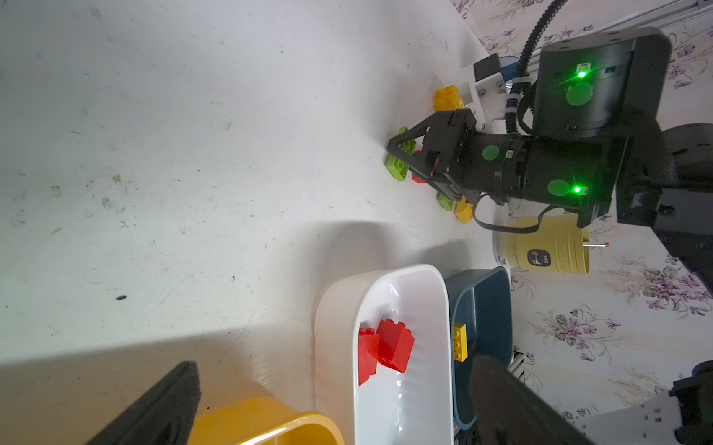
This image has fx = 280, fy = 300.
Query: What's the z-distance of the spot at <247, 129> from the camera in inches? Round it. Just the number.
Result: 9
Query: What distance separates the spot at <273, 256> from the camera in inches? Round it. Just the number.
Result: 9
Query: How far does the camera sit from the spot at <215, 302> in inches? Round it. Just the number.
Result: 8
